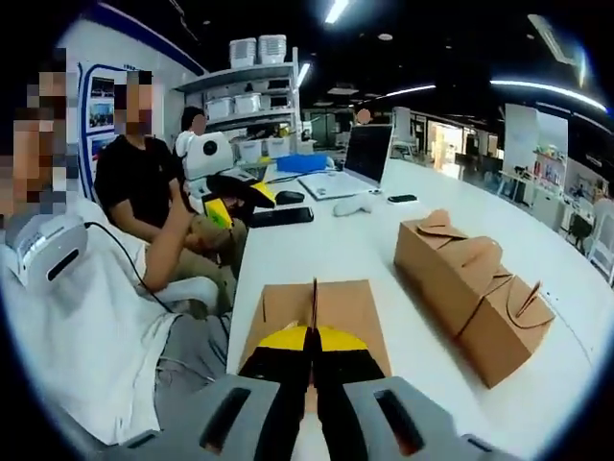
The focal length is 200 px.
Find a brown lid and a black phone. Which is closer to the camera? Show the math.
Brown lid: at (474, 256), depth ≈ 19.1 cm
Black phone: at (293, 215), depth ≈ 54.7 cm
Comparison: 19.1 < 54.7
Answer: brown lid
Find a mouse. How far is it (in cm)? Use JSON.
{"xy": [284, 197], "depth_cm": 64.9}
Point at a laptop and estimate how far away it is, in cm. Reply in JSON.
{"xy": [369, 139], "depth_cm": 75.3}
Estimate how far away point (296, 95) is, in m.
1.698
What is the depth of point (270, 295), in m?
0.161
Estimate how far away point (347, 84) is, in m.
4.125
